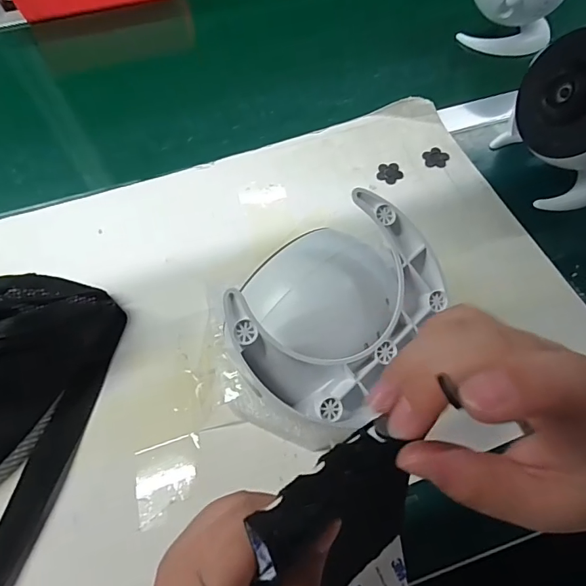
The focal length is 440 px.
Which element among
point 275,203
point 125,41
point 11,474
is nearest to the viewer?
point 11,474

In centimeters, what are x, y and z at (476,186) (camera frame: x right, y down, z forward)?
(18.0, -10.6, 41.4)

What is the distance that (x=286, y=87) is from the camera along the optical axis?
0.991 m

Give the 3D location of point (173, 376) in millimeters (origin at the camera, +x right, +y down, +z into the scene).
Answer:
(-90, 61, 353)

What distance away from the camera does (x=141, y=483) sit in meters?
0.321

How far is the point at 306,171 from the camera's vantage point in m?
0.447

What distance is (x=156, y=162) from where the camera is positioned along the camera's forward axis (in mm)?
998

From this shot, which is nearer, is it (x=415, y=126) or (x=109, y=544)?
(x=109, y=544)

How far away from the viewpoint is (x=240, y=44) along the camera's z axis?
927 millimetres

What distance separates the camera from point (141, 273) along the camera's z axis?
15.88 inches

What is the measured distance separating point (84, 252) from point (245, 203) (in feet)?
0.501

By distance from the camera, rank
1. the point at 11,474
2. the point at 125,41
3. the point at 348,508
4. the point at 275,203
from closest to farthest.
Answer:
the point at 348,508 → the point at 11,474 → the point at 275,203 → the point at 125,41

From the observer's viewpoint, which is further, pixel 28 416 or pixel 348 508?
pixel 28 416

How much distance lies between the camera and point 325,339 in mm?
241

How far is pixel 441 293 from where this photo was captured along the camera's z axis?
0.781ft

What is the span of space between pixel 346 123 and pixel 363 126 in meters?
0.021

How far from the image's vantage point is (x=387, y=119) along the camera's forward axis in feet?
1.530

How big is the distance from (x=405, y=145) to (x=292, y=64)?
0.629 meters

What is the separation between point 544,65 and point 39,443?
0.496 m

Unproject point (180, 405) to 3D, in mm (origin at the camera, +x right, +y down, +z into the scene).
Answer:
(-82, 81, 343)

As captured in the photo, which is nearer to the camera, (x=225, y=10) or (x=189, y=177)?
(x=189, y=177)

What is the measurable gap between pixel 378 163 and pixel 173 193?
0.213m

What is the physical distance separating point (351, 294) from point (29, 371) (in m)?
0.247
